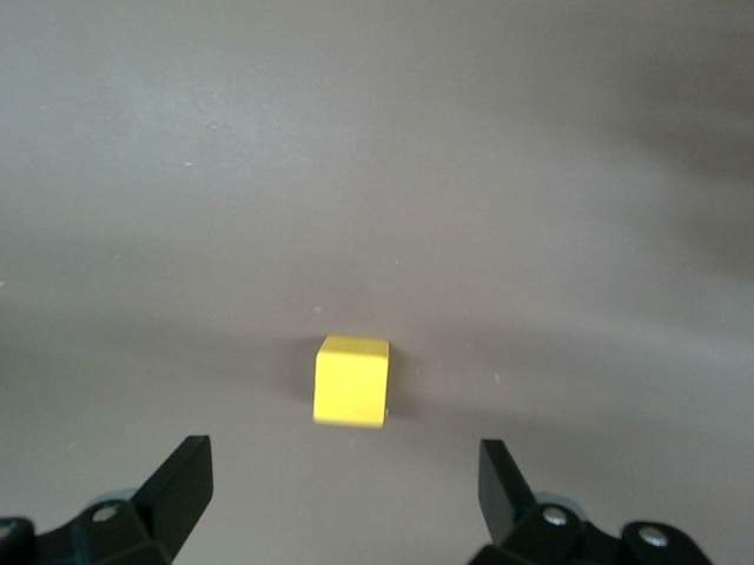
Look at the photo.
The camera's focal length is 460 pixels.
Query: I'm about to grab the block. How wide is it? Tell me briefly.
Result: About 5.0 cm.
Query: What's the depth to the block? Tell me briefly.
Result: I'd say 31.2 cm.
